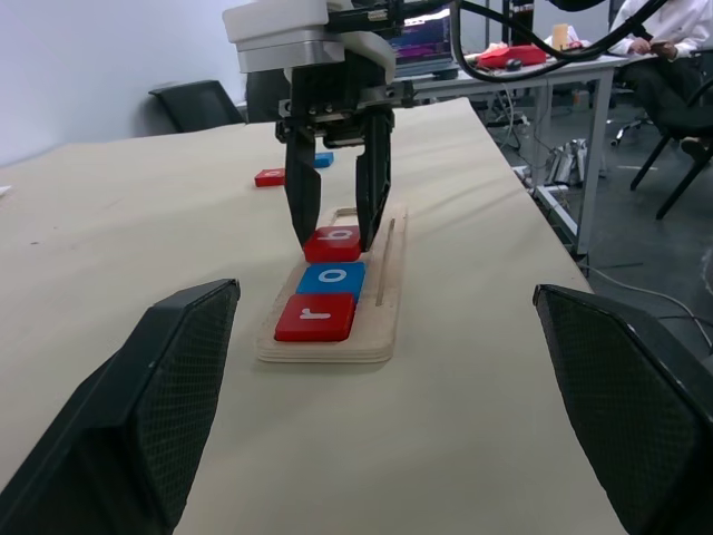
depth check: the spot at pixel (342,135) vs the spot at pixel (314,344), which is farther the spot at pixel (342,135)
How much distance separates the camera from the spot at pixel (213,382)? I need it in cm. about 8.4 cm
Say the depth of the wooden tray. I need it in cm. about 20.7 cm
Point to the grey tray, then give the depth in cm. I can't answer that: there isn't a grey tray in the photo.
